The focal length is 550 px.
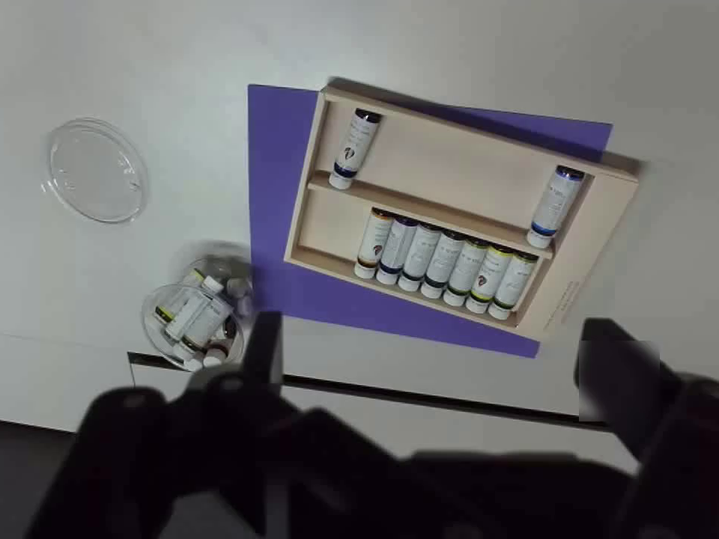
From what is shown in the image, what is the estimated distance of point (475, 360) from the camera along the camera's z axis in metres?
0.636

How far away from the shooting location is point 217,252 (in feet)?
2.008

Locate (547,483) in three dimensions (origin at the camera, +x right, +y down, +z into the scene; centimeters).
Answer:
(3.1, 3.5, 9.2)

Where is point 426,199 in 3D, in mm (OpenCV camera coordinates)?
(65, -68, 540)

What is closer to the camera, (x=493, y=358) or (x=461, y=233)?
(x=461, y=233)

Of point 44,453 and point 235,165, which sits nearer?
point 235,165

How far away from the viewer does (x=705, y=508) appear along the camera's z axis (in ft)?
0.252

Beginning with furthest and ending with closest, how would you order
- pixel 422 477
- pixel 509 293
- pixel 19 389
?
pixel 19 389, pixel 509 293, pixel 422 477

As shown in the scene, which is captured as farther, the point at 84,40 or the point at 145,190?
the point at 145,190

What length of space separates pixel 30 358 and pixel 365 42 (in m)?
0.632

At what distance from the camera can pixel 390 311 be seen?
617 mm

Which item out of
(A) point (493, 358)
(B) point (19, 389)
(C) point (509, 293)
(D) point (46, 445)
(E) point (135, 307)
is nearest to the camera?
(C) point (509, 293)

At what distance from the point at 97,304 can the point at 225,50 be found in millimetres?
370

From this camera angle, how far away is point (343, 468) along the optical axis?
0.084 m

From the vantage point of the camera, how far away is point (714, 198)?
1.668 feet

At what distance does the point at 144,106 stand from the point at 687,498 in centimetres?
56.0

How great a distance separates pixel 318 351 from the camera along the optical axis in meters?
0.665

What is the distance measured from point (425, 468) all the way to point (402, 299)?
0.520m

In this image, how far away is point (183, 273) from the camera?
634 mm

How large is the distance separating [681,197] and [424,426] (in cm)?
38.5

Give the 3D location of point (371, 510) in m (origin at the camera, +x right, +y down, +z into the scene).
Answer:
(0.002, 0.033, 0.075)

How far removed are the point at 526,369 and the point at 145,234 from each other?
1.506ft

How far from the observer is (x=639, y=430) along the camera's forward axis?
0.134m
